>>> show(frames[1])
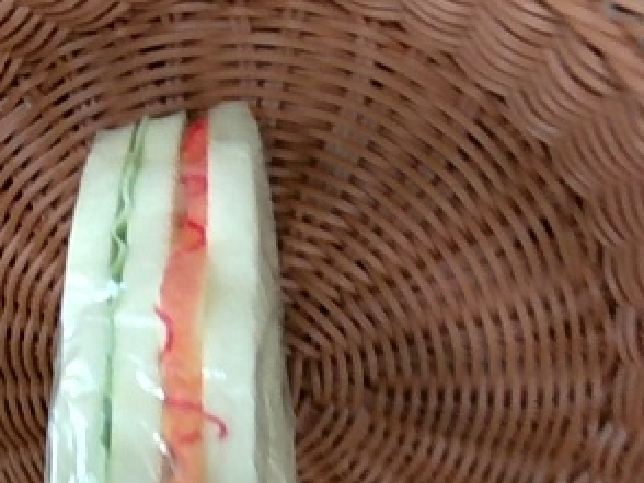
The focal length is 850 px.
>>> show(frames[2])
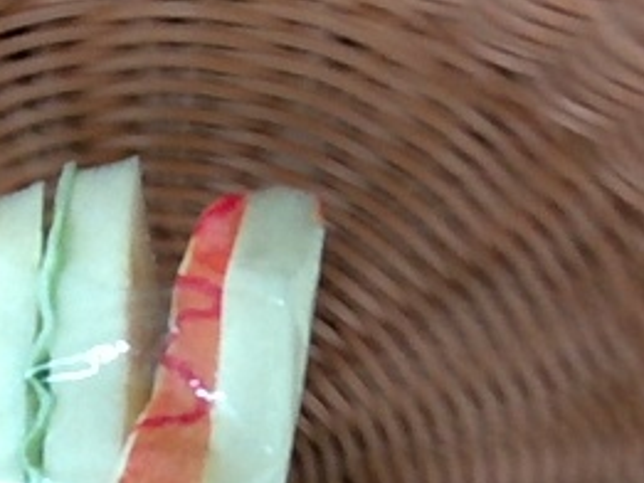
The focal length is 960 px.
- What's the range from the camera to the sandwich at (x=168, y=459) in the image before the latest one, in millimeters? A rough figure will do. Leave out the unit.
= 176
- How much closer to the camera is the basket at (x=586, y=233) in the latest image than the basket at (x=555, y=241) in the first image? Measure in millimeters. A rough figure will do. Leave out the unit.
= 49
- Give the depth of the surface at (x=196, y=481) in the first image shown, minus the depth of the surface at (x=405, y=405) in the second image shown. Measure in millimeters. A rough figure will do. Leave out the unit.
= -37
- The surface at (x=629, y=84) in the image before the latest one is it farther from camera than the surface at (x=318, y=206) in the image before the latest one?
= No
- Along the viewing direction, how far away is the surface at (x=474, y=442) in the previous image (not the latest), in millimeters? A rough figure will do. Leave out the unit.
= 268
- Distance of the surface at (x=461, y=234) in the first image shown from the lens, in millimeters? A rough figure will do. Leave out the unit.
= 249
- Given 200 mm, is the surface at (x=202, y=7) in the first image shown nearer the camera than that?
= No
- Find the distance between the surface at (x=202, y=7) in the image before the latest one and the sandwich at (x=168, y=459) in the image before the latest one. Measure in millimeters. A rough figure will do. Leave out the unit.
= 125
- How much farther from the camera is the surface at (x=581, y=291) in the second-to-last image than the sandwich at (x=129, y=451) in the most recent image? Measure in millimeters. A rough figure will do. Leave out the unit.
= 131
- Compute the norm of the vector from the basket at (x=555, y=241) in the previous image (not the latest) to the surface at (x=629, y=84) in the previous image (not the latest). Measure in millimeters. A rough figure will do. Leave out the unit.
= 66
